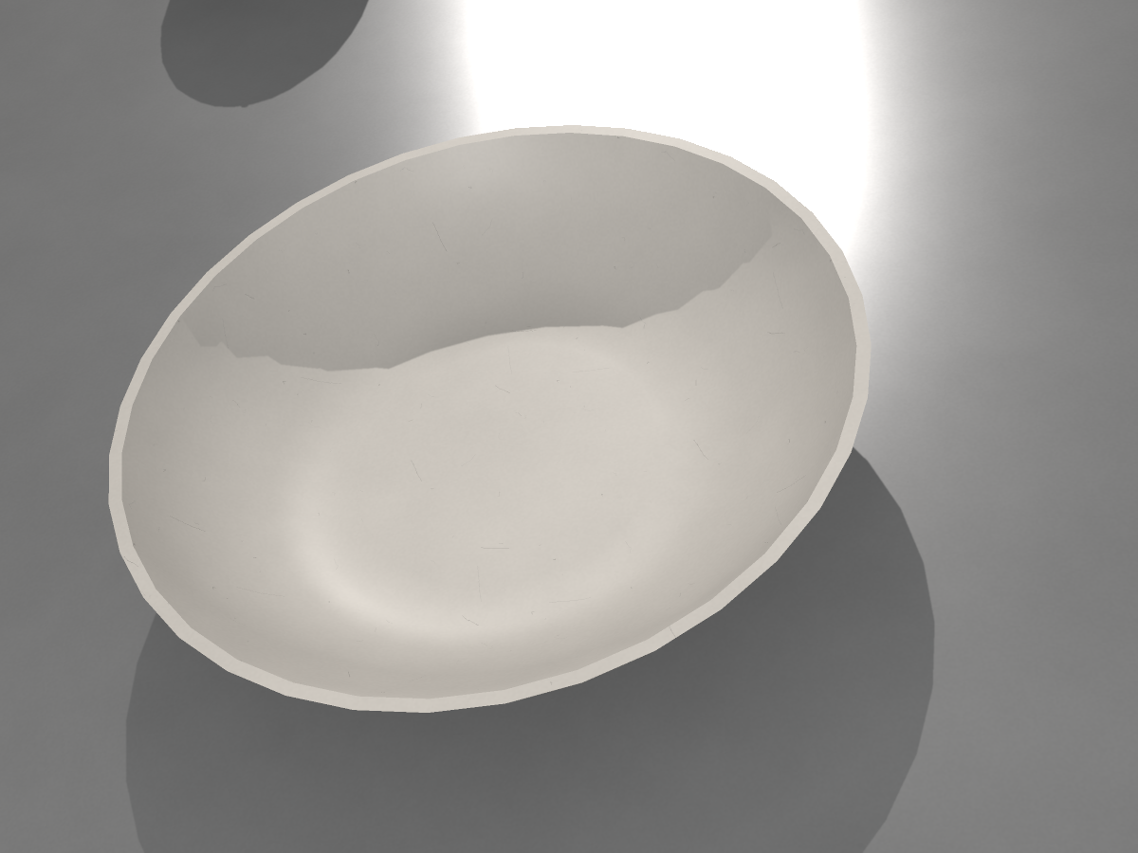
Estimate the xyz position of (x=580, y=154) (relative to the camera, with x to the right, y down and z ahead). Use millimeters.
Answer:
(3, -67, 418)

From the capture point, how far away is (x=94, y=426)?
1.408ft

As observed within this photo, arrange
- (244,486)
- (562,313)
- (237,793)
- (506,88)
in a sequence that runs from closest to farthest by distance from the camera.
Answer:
(237,793), (244,486), (562,313), (506,88)

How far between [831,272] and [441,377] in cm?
10.0

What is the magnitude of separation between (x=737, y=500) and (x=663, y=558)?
2.0 centimetres

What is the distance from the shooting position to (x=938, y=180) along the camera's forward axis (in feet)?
1.398

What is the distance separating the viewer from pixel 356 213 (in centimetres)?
42.3

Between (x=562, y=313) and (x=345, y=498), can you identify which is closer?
(x=345, y=498)

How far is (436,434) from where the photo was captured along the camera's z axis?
15.66 inches

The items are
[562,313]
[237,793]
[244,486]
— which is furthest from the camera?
[562,313]

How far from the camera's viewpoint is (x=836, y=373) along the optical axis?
0.357 meters

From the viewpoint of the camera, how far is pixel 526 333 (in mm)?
414

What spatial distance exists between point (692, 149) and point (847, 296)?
64 mm

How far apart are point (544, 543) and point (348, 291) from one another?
93 millimetres

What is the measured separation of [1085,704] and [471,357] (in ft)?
0.548

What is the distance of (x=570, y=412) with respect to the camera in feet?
1.292

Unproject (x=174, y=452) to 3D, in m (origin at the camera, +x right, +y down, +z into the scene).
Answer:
(-0.090, 0.006, 0.386)

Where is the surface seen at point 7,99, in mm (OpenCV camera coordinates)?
(-179, -104, 537)

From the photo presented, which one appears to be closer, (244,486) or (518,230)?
(244,486)

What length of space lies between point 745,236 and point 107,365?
172 millimetres

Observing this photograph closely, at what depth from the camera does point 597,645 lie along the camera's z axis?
335 mm

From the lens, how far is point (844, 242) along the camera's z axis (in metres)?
0.418
